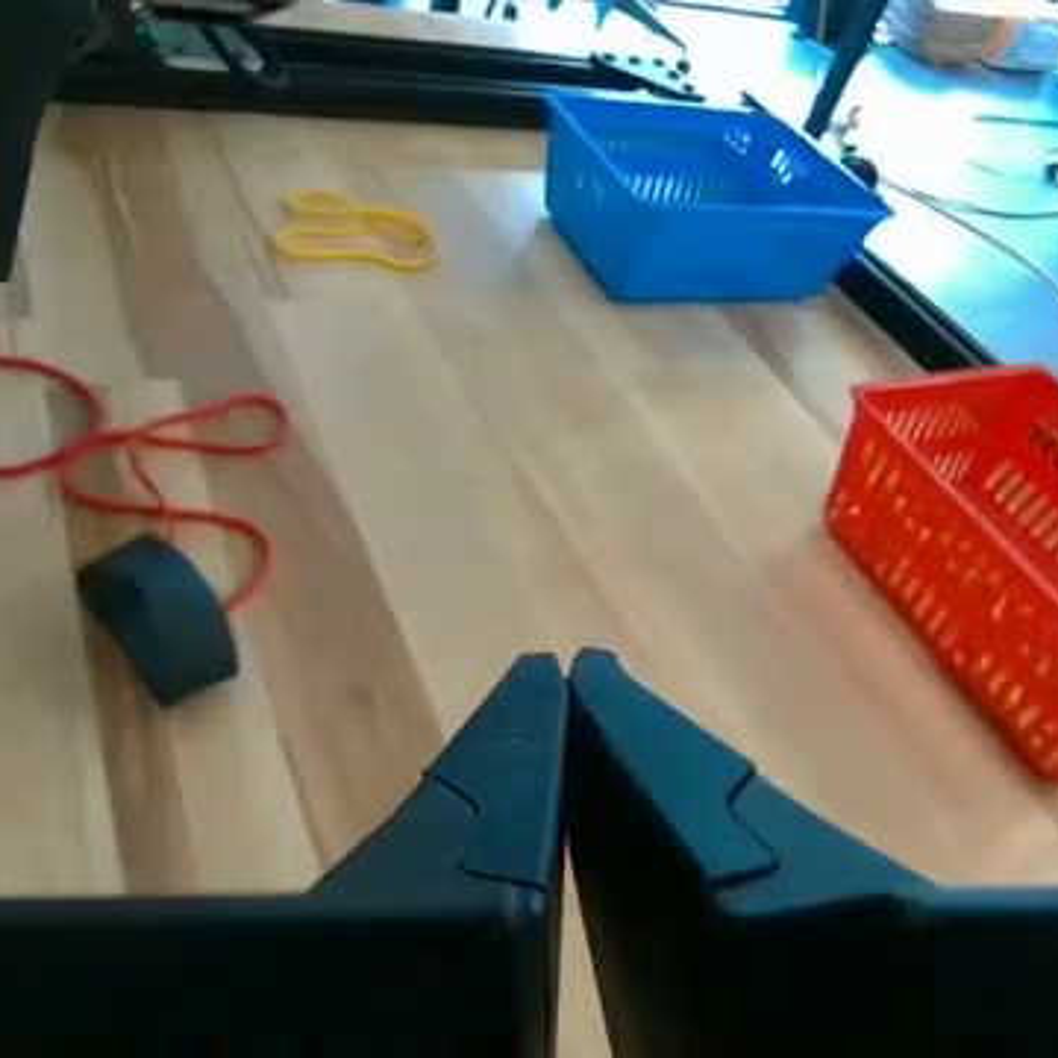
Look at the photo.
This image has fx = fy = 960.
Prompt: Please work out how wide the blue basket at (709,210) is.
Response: About 6.4 inches.

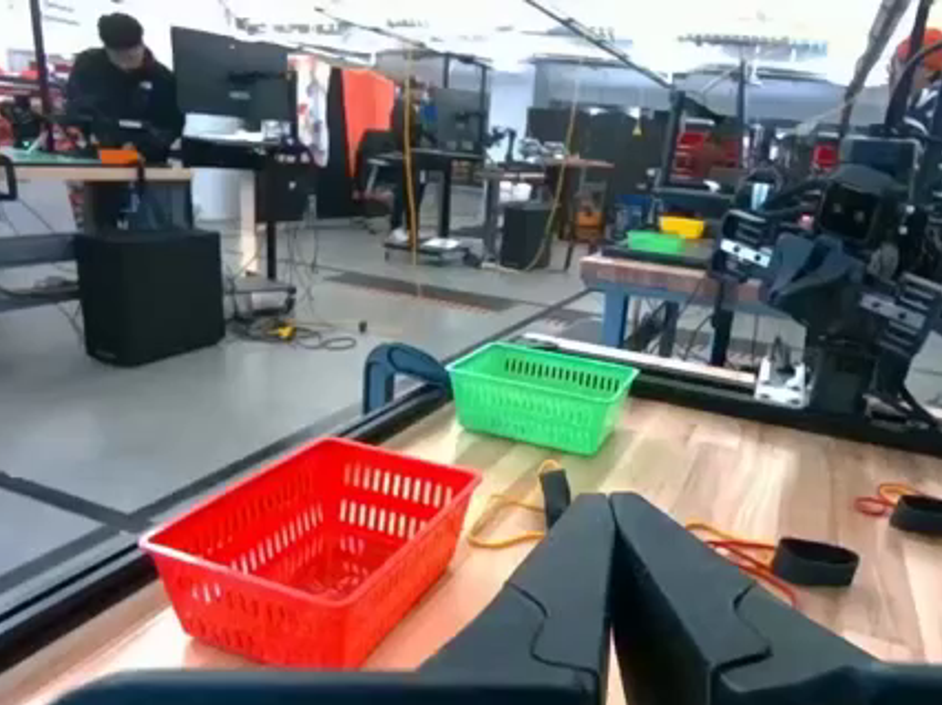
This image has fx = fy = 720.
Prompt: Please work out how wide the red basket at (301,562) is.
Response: About 6.6 inches.

